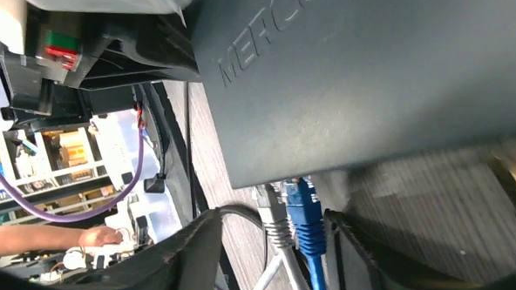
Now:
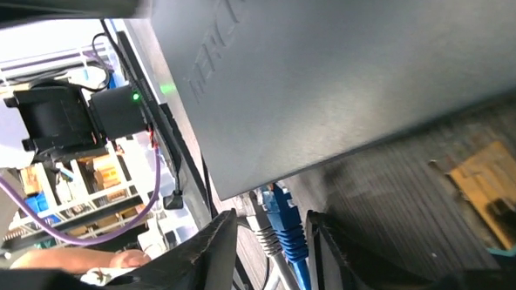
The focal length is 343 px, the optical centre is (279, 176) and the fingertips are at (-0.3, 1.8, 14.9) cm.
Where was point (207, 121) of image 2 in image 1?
[234, 106]
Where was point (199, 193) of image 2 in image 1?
[185, 179]
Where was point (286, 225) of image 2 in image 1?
[308, 219]
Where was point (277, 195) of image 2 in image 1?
[302, 189]
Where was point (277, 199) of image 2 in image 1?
[302, 193]
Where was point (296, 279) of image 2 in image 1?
[306, 274]
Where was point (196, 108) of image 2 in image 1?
[222, 92]
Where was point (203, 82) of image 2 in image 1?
[238, 65]
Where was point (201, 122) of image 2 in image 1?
[226, 106]
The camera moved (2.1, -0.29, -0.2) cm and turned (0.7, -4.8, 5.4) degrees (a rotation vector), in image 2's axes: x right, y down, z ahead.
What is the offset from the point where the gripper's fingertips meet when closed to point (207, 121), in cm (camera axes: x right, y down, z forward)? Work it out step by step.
In image 1: (234, 106)
Lens distortion: small
Without the rotation = (234, 106) rotated by (-0.7, 4.8, -5.4) degrees = (257, 114)
Parallax in x = 257 - 207 = 50 px
Pixels from centre = 257 - 279 = -22 px
Depth = (focal length · move right - pixels from centre · move ahead) / parallax = (343 · 2.1 - (-22) · (-0.2)) / 50 = (720.3 - 4.4) / 50 = 715.9 / 50 = 14.3 cm
Right of the camera = (x - centre x) · depth / focal length = (207 - 279) · 14.3 / 343 = -3.0 cm
Down from the camera = (y - centre y) · depth / focal length = (121 - 176) · 14.3 / 343 = -2.3 cm
From the fingertips = (right, down, depth) - fingertips = (-3.0, -2.3, 14.3) - (-0.3, 1.8, 14.9) = (-2.7, -4.1, -0.6) cm
If I closed now, would that point be between the fingertips? no
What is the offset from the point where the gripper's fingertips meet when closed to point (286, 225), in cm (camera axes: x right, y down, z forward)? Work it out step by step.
In image 1: (308, 219)
Lens distortion: small
Without the rotation = (308, 219) rotated by (-0.7, 4.8, -5.4) degrees = (341, 219)
Parallax in x = 341 - 286 = 55 px
Pixels from centre = 341 - 279 = 62 px
Depth = (focal length · move right - pixels from centre · move ahead) / parallax = (343 · 2.1 - 62 · (-0.2)) / 55 = (720.3 - (-12.4)) / 55 = 732.7 / 55 = 13.3 cm
Right of the camera = (x - centre x) · depth / focal length = (286 - 279) · 13.3 / 343 = 0.3 cm
Down from the camera = (y - centre y) · depth / focal length = (225 - 176) · 13.3 / 343 = 1.9 cm
From the fingertips = (right, down, depth) - fingertips = (0.3, 1.9, 13.3) - (-0.3, 1.8, 14.9) = (0.6, 0.1, -1.6) cm
If I closed now, would that point be between the fingertips? maybe
